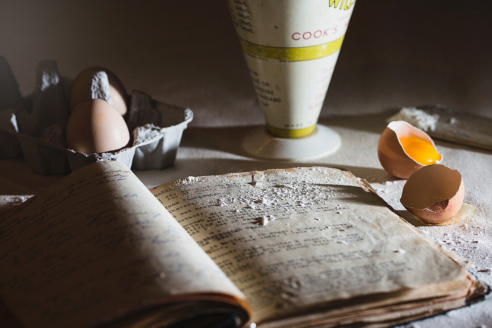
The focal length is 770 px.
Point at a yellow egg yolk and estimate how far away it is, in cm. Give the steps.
Location: (420, 150)
Opposite edges: (398, 138), (438, 160)
Size in the image = √((438 − 398)² + (160 − 138)²) = 46 px
True size ≈ 3.3 cm
Depth = focal length × true size / size in the image = 770 × 3.3 / 46 = 55.2 cm
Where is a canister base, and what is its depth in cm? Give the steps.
Location: (291, 145)
Opposite edges: (242, 146), (341, 142)
Size in the image = √((341 − 242)² + (146 − 142)²) = 99 px
True size ≈ 7.7 cm
Depth = focal length × true size / size in the image = 770 × 7.7 / 99 = 59.9 cm
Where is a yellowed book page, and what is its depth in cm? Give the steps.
Location: (305, 238)
Opposite edges: (153, 191), (465, 275)
Size in the image = √((465 − 153)² + (275 − 191)²) = 323 px
True size ≈ 18.1 cm
Depth = focal length × true size / size in the image = 770 × 18.1 / 323 = 43.1 cm
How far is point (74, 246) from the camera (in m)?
0.412
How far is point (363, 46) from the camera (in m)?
0.750
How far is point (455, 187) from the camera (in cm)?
46.4
